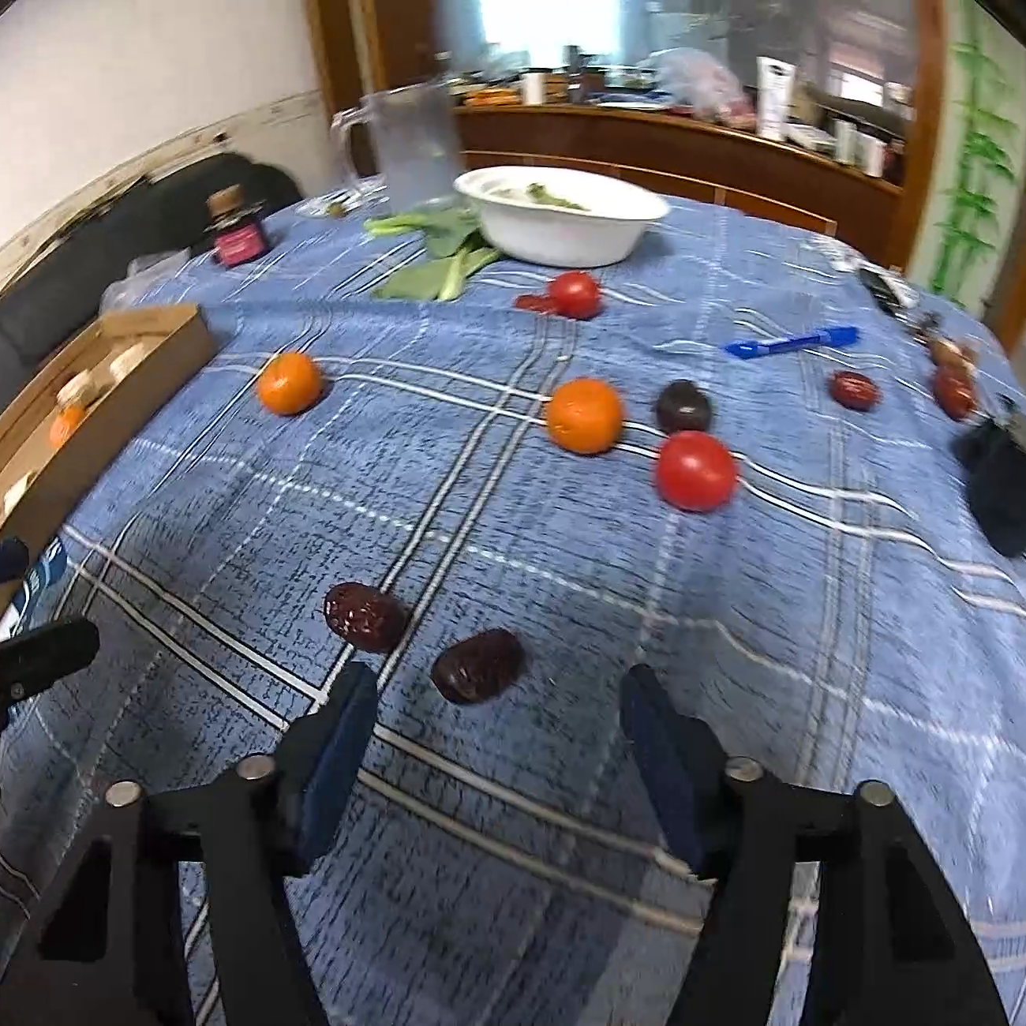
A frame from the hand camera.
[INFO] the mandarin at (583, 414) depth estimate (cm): 18
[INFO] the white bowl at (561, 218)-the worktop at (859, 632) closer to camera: worktop
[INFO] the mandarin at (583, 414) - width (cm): 3
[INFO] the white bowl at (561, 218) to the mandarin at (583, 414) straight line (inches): 6
